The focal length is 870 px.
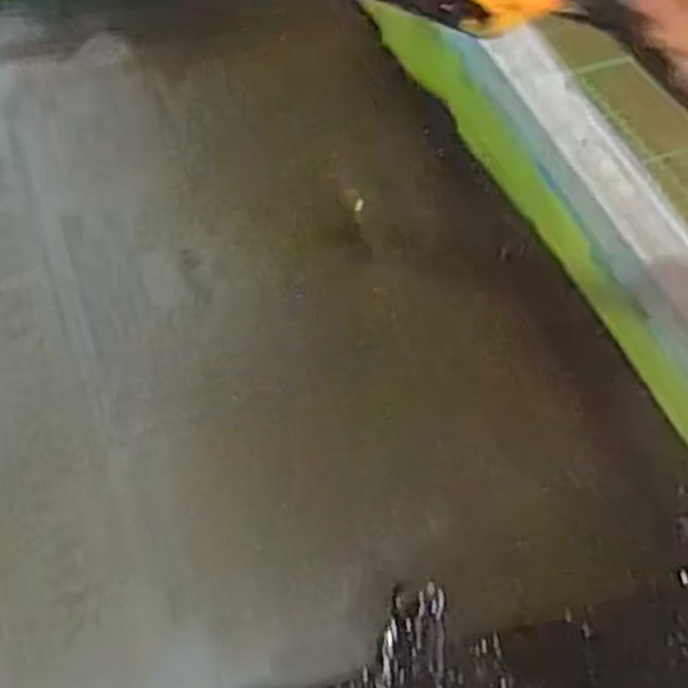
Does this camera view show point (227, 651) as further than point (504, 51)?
No

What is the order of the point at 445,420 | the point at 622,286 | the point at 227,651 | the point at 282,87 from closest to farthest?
1. the point at 227,651
2. the point at 445,420
3. the point at 622,286
4. the point at 282,87

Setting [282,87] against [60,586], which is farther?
[282,87]

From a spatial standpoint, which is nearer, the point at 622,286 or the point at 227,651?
the point at 227,651

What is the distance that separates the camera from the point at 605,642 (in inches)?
15.19

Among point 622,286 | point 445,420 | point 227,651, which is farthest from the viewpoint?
point 622,286

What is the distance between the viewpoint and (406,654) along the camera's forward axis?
1.228 feet

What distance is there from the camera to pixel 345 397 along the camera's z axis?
44.4 cm

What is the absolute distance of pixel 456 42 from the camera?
565 millimetres

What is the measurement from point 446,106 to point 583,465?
25.5 centimetres

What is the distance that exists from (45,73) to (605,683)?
469mm

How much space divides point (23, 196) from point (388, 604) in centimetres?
30.0

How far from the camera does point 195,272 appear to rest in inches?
18.62

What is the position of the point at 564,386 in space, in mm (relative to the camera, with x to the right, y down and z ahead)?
(113, 21, 456)

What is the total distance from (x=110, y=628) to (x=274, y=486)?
0.095 metres

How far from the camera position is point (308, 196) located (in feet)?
1.662

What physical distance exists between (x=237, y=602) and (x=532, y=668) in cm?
12.8

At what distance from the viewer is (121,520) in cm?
39.7

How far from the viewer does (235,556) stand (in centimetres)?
39.4

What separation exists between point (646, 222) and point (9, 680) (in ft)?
1.284

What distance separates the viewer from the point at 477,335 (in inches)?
18.36

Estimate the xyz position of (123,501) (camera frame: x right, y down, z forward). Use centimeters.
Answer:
(-10.2, 7.2, 40.2)

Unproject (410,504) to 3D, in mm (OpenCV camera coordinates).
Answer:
(31, 74, 412)
